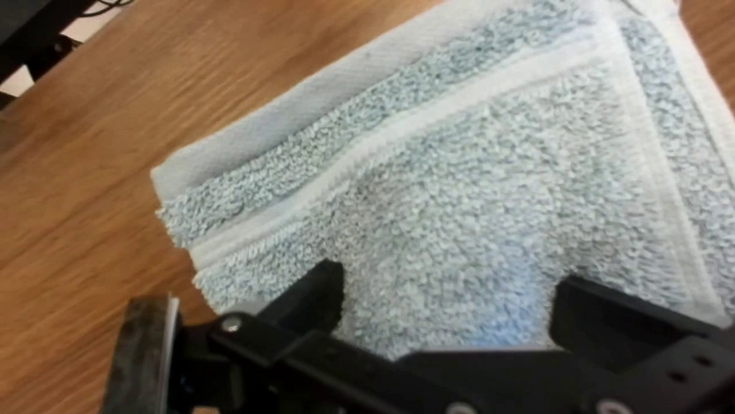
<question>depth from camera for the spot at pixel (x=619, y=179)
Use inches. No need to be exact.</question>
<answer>That's 5 inches.</answer>
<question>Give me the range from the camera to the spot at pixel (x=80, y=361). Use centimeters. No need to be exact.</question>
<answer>It's 18 centimeters away.</answer>
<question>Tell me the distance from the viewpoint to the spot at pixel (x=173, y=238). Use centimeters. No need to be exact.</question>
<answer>Its depth is about 17 centimeters.</answer>
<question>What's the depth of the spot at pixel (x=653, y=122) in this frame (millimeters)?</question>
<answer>137 millimeters.</answer>
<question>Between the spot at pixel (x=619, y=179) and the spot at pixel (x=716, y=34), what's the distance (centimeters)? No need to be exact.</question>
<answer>About 6 centimeters apart.</answer>
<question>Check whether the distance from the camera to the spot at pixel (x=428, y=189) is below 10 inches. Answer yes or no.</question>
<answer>Yes</answer>
